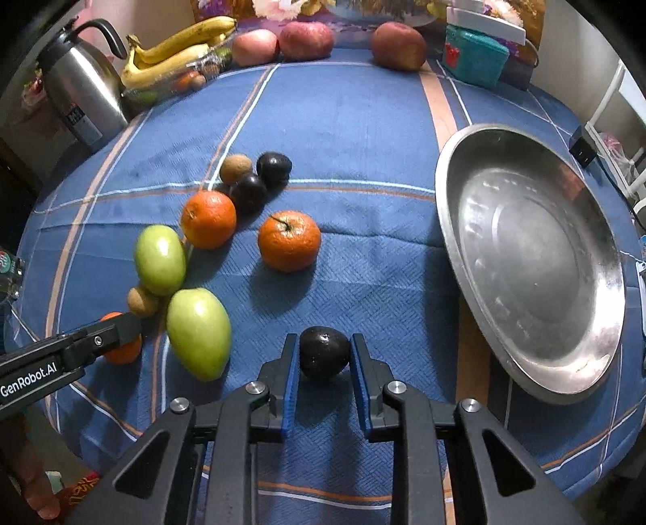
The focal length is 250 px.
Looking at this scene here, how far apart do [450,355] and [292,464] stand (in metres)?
0.115

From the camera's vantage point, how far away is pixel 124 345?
0.388ft

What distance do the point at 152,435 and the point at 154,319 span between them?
0.126m

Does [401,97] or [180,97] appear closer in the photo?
[401,97]

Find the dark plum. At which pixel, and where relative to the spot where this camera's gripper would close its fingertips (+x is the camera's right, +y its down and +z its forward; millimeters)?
(323, 352), offset (0, -3, -22)

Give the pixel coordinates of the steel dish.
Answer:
[537, 257]

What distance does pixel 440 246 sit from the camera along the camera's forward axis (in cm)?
15.2

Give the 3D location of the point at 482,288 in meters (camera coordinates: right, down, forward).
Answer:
(0.107, 0.007, 0.141)

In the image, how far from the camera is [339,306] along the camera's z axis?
14.4cm

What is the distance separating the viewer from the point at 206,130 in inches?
8.29

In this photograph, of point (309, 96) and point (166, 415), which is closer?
point (166, 415)

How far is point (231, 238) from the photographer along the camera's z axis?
16.5 cm

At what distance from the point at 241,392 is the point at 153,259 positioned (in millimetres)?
108

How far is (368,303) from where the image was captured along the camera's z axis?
0.143 meters

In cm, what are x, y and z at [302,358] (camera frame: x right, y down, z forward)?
(-0.9, 3.7, 11.1)

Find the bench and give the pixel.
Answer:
(363,121)

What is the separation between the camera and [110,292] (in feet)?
0.528

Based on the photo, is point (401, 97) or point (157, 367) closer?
point (157, 367)

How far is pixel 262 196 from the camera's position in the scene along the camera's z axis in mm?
162

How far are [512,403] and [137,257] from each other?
0.885 feet
